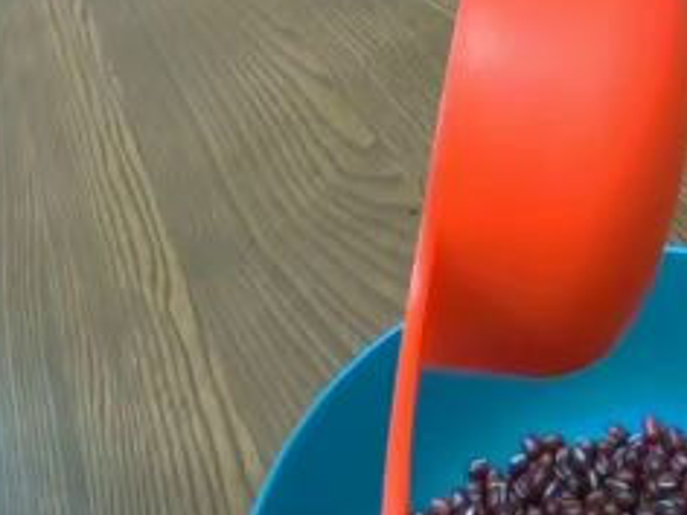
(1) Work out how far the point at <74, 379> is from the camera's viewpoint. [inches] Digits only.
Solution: 18.2
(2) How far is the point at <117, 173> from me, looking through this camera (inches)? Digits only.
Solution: 23.1
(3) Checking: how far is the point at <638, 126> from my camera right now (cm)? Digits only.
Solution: 11.0
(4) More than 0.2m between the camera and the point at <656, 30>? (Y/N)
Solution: N
